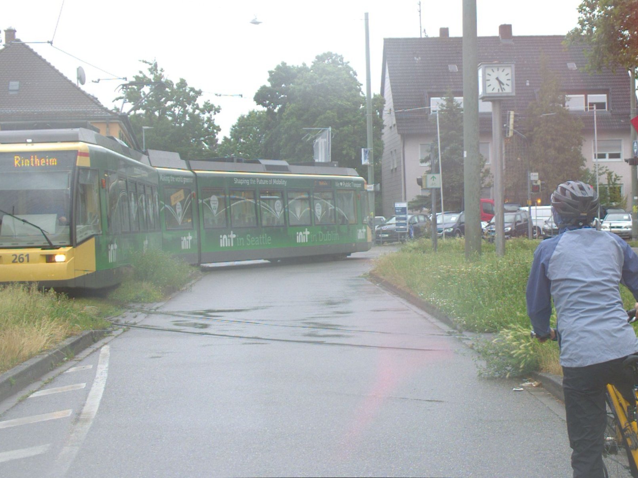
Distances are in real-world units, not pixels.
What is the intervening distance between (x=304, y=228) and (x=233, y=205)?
13.5ft

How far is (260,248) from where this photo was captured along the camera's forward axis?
42.5 metres

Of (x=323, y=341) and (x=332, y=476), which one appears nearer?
(x=332, y=476)

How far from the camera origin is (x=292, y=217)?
146 feet

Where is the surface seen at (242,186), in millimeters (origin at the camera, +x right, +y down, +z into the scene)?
(-2344, -1588, 41653)

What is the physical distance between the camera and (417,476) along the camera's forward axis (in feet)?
26.1

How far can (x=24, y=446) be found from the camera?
29.0 ft

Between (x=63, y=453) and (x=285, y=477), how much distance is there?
169 cm

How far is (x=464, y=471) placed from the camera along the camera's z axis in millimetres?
8055

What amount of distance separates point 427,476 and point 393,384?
3.96 meters

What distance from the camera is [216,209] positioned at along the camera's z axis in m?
40.4

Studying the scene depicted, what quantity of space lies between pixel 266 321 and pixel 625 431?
13.8 meters

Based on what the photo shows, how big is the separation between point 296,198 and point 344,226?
11.3ft

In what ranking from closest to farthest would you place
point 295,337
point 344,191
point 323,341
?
point 323,341 → point 295,337 → point 344,191

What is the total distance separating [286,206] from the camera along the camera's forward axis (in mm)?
43945

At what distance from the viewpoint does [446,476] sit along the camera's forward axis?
26.1ft

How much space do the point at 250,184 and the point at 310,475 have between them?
113 ft

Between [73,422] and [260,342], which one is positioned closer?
[73,422]

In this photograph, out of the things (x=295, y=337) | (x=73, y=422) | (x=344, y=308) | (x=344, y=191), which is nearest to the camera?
(x=73, y=422)

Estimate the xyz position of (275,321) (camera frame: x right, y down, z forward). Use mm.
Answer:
(-622, 1181, 19694)

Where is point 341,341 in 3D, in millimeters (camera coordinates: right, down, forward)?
(259, 1210, 16148)

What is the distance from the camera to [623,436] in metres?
6.55

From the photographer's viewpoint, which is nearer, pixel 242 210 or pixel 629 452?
pixel 629 452
